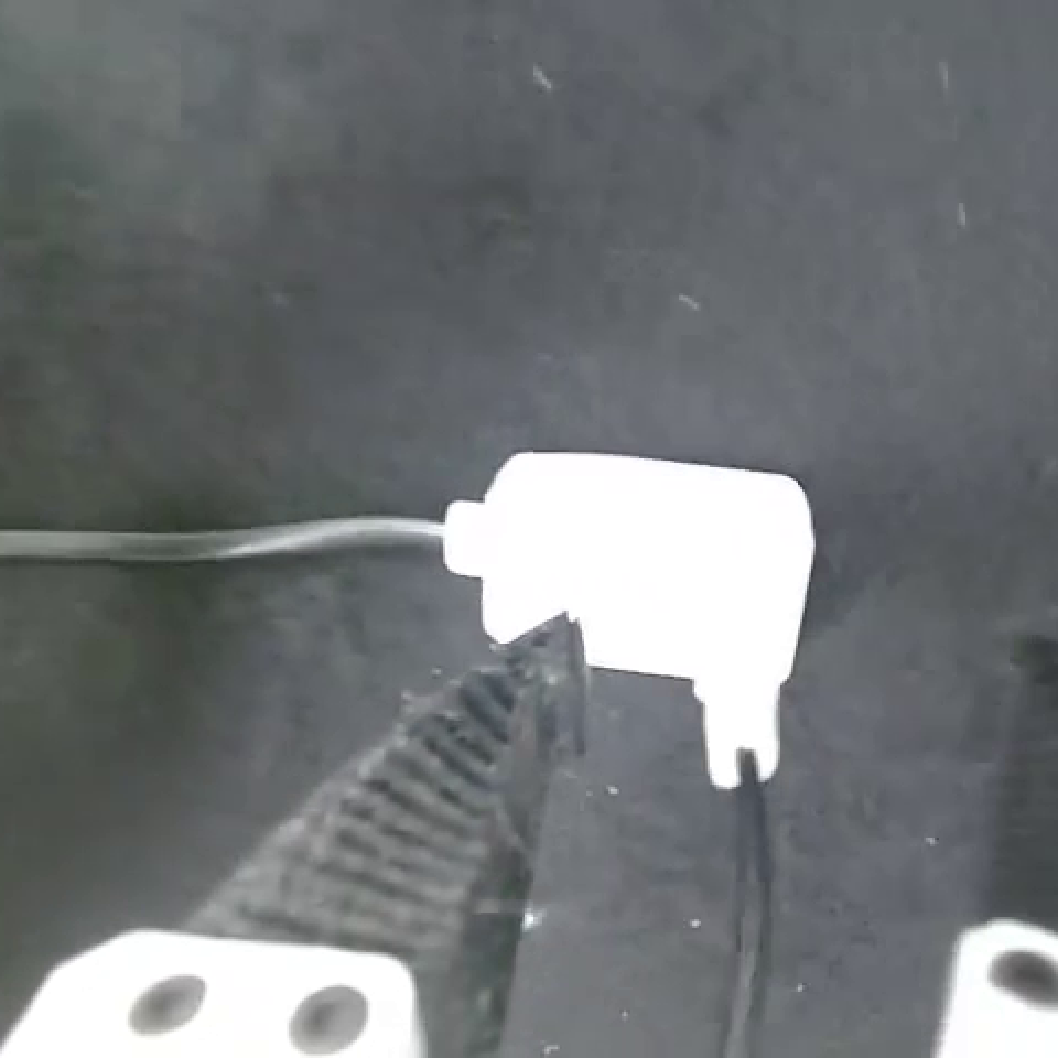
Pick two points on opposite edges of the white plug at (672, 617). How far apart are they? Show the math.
Actual size ≈ 5.2 cm
Edge pixels: (483, 585), (796, 639)
Size in pixels = √((796 − 483)² + (639 − 585)²) = 318 px
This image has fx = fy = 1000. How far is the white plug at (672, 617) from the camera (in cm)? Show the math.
Distance from the camera = focal length × actual size ÷ size in pixels = 1000 × 5.2 ÷ 318 = 16.4 cm
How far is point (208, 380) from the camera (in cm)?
16.1
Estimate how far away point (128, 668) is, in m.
0.178
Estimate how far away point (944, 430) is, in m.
0.160
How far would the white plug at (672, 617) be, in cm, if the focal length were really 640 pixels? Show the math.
Distance from the camera = focal length × actual size ÷ size in pixels = 640 × 5.2 ÷ 318 = 10.5 cm
